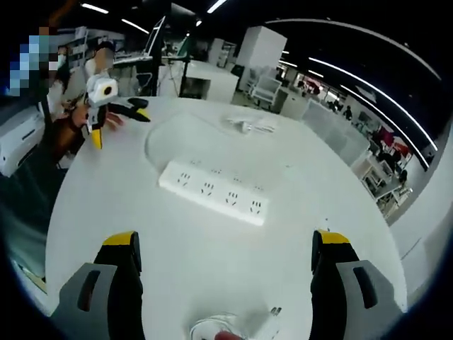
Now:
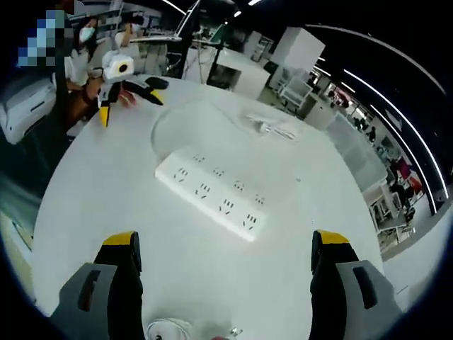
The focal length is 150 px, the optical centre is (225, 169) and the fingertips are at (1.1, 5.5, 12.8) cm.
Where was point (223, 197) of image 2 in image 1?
[227, 190]
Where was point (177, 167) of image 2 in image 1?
[179, 173]
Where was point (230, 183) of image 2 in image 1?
[229, 177]
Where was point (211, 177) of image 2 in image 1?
[212, 176]
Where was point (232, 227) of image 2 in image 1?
[241, 215]
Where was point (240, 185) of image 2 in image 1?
[238, 178]
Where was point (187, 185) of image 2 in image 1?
[192, 187]
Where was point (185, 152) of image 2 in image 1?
[182, 159]
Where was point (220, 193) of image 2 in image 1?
[223, 188]
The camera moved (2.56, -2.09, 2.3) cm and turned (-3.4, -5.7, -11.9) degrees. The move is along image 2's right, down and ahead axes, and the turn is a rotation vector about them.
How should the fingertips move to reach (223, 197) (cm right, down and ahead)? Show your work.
Same point in image 1: (227, 190)
Lens distortion: small
Without the rotation = (227, 190) rotated by (3.4, 5.7, 11.9) degrees = (238, 183)
Shift in x = 238 - 223 = 15 px
Pixels from centre = 238 - 225 = 13 px
Depth = (focal length × move right - pixels from centre × move ahead) / shift = (150 × 2.56 - 13 × 2.3) / 15 = (384 - 29.9) / 15 = 354.1 / 15 = 23.6 cm
Right of the camera = (x - centre x) × depth / focal length = (223 - 225) × 23.6 / 150 = -0.3 cm
Down from the camera = (y - centre y) × depth / focal length = (197 - 169) × 23.6 / 150 = 4.4 cm
Offset = (right, down, depth) - fingertips = (-0.3, 4.4, 23.6) - (1.1, 5.5, 12.8) = (-1.4, -1.1, 10.8) cm
Would closing now pinch that exact spot? no
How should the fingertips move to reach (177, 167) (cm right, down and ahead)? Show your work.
Same point in image 1: (179, 173)
Lens distortion: small
Without the rotation = (179, 173) rotated by (3.4, 5.7, 11.9) degrees = (196, 156)
Shift in x = 196 - 177 = 19 px
Pixels from centre = 196 - 225 = -29 px
Depth = (focal length × move right - pixels from centre × move ahead) / shift = (150 × 2.56 - (-29) × 2.3) / 19 = (384 - (-66.7)) / 19 = 450.7 / 19 = 23.7 cm
Right of the camera ≈ -8.0 cm
Down from the camera ≈ -0.4 cm
Offset = (right, down, depth) - fingertips = (-8.0, -0.4, 23.7) - (1.1, 5.5, 12.8) = (-9.1, -5.9, 10.9) cm
Would closing now pinch that exact spot? no
